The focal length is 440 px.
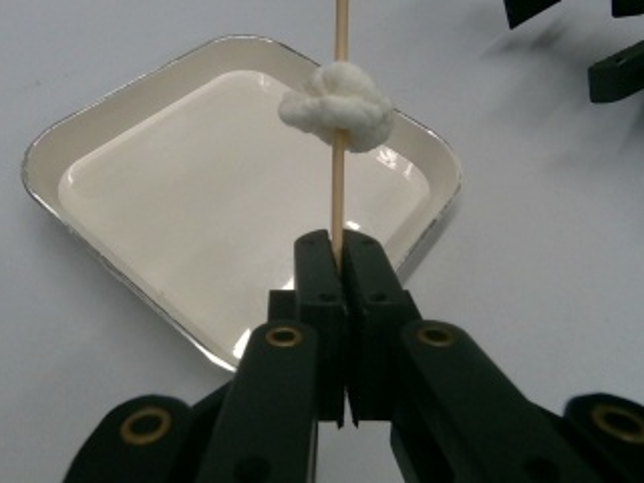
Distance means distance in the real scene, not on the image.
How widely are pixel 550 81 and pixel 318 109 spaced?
26.2 cm

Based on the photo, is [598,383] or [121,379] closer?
[121,379]

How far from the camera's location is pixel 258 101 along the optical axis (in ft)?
0.77

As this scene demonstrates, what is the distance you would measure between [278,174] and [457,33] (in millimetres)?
196

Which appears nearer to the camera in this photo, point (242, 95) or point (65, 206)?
point (65, 206)

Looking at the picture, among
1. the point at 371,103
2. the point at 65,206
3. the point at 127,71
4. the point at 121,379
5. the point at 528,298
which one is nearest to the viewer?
the point at 371,103

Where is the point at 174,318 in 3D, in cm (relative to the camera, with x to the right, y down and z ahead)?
(-5.0, 2.6, 14.3)

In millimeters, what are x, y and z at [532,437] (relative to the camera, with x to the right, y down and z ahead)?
(24, 22, 51)

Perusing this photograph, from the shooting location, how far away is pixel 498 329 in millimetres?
185

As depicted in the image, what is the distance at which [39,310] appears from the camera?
0.501ft

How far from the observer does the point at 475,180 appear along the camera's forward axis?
233 millimetres

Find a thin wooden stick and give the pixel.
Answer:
(339,190)

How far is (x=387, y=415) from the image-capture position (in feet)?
0.25

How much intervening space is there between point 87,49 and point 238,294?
0.18 metres

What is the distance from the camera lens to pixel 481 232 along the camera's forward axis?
0.700 ft

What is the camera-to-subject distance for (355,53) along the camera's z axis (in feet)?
0.92

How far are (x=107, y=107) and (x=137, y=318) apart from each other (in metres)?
0.10

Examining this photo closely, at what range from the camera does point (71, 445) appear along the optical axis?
0.432 ft
